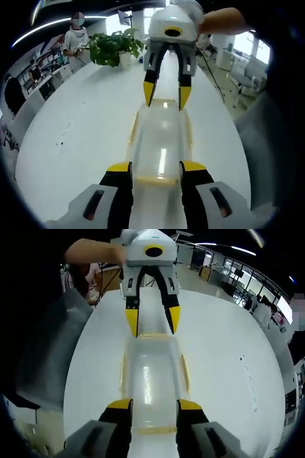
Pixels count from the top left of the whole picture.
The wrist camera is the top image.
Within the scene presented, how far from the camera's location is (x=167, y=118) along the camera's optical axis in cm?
29.8

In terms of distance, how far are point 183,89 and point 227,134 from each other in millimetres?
210

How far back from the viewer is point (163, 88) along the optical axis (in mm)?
410

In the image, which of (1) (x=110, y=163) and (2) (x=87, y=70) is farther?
(2) (x=87, y=70)

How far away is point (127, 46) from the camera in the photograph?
49.4 centimetres

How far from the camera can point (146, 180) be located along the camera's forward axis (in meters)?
0.18

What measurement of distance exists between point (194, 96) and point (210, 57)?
4321 mm

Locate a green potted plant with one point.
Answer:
(112,48)

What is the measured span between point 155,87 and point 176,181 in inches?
7.68

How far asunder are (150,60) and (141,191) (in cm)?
25.6

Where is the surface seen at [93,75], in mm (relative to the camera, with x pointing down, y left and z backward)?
(-283, 446, -589)

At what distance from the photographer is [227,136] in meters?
0.24

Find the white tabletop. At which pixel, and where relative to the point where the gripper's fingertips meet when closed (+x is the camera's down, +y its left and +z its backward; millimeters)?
(76, 143), offset (38, 239, -107)

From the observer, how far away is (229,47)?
2.29 meters

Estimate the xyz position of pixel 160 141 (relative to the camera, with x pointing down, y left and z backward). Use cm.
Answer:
(6.6, -1.3, -24.6)

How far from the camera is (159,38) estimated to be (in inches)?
5.30

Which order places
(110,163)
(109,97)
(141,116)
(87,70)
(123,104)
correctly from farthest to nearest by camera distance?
(87,70) → (109,97) → (123,104) → (141,116) → (110,163)

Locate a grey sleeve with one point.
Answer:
(267, 158)

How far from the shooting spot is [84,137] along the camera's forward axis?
0.25 meters

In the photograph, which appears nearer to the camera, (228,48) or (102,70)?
(102,70)
